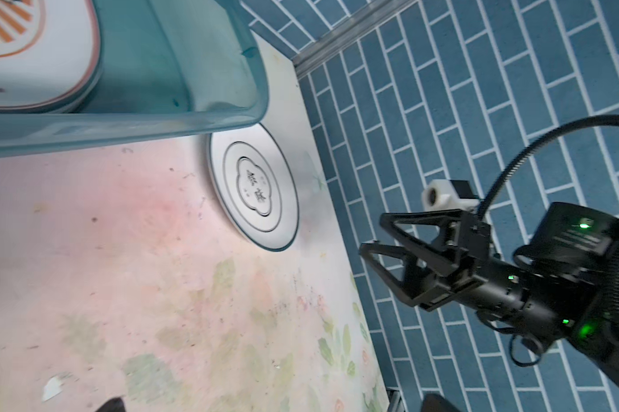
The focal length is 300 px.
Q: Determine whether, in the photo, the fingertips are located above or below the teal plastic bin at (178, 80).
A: below
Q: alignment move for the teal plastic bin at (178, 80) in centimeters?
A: left by 10.7 / up by 7.7
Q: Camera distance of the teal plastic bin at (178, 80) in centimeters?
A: 33.3
